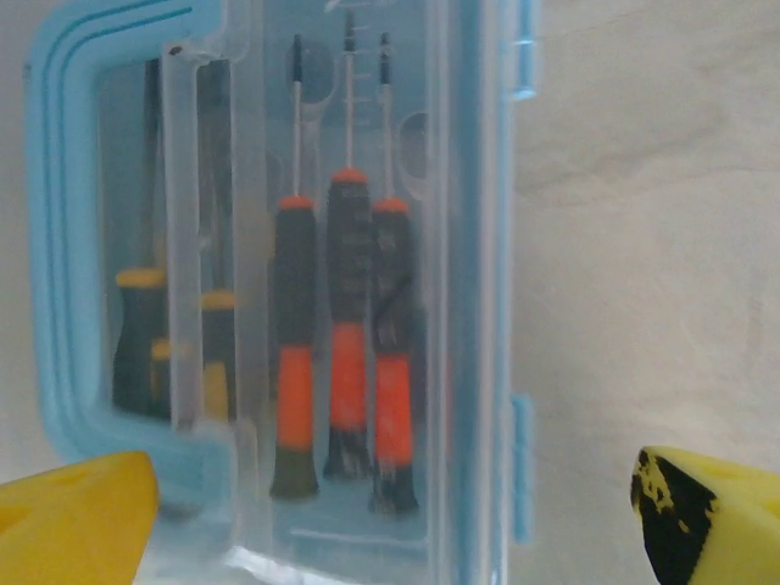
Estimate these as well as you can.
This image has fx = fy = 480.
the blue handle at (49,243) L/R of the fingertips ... Left.
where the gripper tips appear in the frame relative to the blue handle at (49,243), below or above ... Below.
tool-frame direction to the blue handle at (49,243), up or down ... Up.
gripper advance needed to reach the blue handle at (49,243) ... 4.6 cm.
